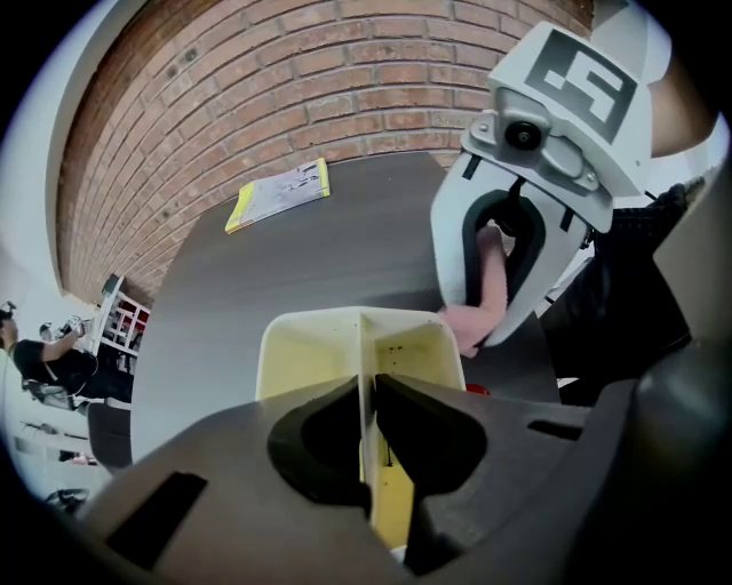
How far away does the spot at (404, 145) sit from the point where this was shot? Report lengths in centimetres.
38.4 cm
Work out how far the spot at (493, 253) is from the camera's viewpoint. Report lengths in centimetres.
9.6 cm
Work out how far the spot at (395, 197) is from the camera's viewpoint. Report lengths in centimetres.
29.3 cm
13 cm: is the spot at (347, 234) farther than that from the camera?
yes
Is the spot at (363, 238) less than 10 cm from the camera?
no
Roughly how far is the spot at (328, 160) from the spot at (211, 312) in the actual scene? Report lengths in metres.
0.467 m
